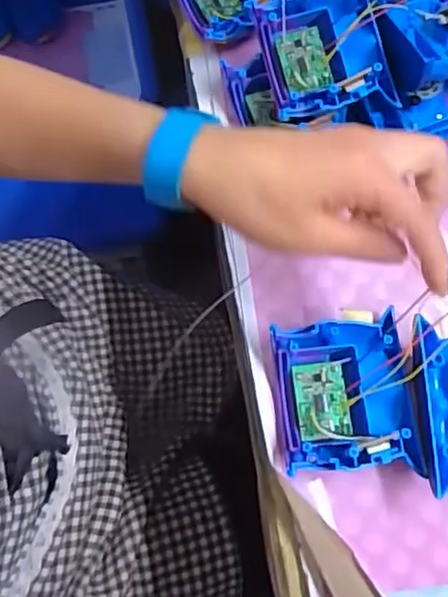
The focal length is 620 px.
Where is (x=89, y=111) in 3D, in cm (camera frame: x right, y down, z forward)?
(-7.1, -9.9, 31.7)

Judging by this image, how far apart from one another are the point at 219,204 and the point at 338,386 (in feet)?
0.484

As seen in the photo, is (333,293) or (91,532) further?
(91,532)

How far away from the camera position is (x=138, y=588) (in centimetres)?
53.8

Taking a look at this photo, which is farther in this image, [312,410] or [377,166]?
[312,410]

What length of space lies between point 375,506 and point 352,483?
1.7cm

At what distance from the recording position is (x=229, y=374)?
64.1cm

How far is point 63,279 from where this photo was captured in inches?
23.20

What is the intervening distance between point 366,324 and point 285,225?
118mm

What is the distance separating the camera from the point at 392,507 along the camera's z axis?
0.381 meters

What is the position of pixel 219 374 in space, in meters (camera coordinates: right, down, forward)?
(-0.005, 0.073, 0.635)

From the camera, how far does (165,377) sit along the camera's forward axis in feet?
2.048

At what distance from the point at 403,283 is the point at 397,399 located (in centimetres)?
8.2

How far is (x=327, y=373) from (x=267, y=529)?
0.099 metres

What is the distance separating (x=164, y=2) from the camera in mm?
958

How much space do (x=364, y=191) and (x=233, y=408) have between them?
399 millimetres

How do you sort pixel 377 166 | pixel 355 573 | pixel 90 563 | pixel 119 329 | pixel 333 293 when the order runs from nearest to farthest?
1. pixel 377 166
2. pixel 355 573
3. pixel 333 293
4. pixel 90 563
5. pixel 119 329

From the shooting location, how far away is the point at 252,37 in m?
0.450

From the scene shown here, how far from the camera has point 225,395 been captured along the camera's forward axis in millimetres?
640

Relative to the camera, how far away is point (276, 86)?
0.406 metres

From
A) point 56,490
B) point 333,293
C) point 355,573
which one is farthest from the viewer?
point 56,490

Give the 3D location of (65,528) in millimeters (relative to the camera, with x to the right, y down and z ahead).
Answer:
(-116, 166, 484)

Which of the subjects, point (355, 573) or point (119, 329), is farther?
point (119, 329)
